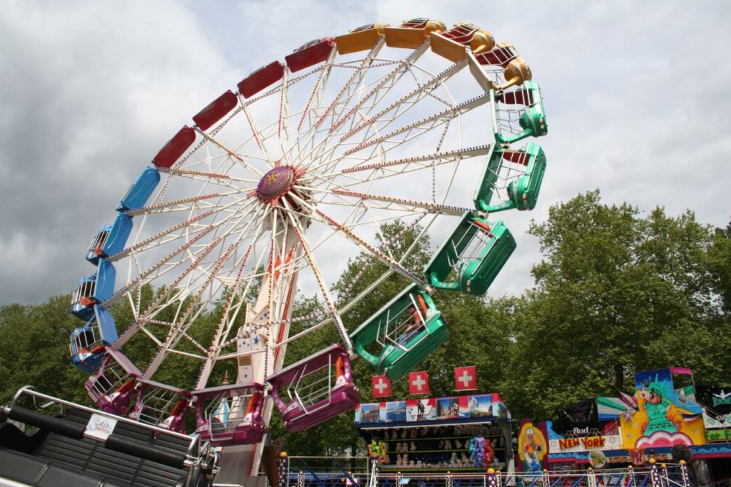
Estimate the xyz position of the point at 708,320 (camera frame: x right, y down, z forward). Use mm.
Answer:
(16536, 3734, 27215)

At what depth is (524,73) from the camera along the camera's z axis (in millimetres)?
15417

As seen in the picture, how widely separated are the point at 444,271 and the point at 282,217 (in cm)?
602

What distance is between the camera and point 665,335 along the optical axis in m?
24.5

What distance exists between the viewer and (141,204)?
65.9ft

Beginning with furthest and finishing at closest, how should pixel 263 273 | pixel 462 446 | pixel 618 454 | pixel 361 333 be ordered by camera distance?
pixel 462 446
pixel 618 454
pixel 263 273
pixel 361 333

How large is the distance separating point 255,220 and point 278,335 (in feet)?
14.0

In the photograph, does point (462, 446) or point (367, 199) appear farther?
point (462, 446)

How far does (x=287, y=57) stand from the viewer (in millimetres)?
19998

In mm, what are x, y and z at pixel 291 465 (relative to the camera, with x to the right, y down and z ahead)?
(-4450, 13321, 33810)

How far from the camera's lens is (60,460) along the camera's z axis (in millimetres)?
6912

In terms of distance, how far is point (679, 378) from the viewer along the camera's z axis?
22509 millimetres

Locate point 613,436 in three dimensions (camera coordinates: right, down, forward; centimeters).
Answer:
(843, 658, 1919)

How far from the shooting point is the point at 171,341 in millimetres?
15473

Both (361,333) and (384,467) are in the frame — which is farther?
(384,467)

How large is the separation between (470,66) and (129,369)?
1287cm

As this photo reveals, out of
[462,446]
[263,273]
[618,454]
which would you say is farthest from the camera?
[462,446]

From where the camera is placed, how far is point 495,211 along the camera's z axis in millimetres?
13651

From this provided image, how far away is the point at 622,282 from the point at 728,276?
5.18 meters

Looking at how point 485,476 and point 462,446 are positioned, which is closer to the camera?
point 485,476

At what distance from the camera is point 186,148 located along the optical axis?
20.4m

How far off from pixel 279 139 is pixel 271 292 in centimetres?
607

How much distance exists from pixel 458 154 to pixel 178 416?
9.88 meters
